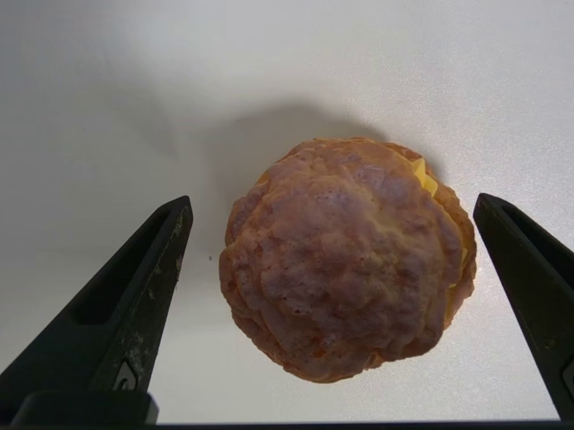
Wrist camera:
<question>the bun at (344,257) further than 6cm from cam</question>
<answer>Yes.</answer>
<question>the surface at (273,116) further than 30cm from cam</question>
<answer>No.</answer>
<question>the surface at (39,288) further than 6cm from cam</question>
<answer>Yes.</answer>
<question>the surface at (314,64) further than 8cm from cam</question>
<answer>Yes.</answer>
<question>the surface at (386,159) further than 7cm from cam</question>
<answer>Yes.</answer>
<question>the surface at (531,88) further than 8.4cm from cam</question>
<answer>Yes.</answer>
